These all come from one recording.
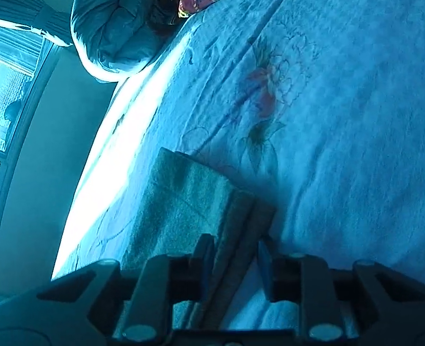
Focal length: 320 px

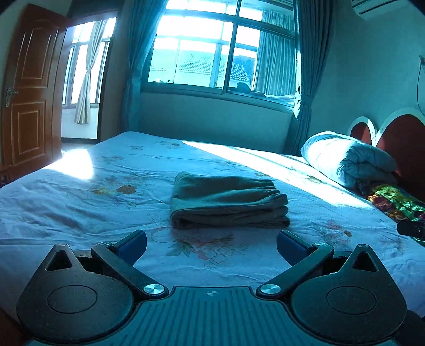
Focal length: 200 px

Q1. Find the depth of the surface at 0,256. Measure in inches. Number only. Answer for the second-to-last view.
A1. 60.5

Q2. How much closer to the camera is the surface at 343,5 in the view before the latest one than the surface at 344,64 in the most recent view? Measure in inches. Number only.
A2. 50.2

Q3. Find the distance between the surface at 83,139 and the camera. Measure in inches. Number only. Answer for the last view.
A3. 118.6

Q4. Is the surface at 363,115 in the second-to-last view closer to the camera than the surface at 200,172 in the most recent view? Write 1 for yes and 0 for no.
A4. 1

